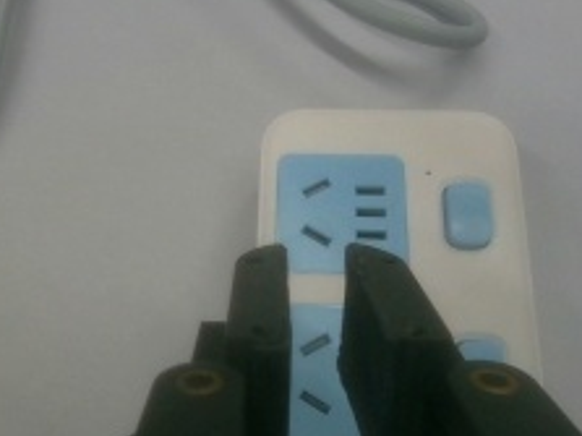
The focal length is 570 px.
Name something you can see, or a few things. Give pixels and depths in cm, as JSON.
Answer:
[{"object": "blue rocker switch", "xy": [468, 210], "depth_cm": 15.0}, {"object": "power strip", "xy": [340, 202], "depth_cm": 15.2}]

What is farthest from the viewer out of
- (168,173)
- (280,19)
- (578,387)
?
(280,19)

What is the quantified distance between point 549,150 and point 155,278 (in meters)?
0.134

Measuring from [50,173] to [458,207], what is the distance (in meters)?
0.129

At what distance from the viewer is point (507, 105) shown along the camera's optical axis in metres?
0.197

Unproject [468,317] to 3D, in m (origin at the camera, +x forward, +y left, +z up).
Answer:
(0.141, -0.044, -0.025)

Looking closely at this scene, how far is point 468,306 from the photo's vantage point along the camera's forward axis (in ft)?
0.465

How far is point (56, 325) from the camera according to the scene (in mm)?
168

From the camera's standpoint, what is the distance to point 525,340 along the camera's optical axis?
0.139m

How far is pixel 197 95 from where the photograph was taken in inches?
7.77

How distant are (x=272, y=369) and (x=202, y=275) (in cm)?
10.6

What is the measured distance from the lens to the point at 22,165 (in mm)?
187

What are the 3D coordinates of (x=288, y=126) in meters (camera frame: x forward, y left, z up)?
(0.161, 0.001, 0.025)

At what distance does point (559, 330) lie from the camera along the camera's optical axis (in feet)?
0.556

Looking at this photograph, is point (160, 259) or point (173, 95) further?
point (173, 95)

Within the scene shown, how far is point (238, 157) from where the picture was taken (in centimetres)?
18.9

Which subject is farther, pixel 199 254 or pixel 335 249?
pixel 199 254
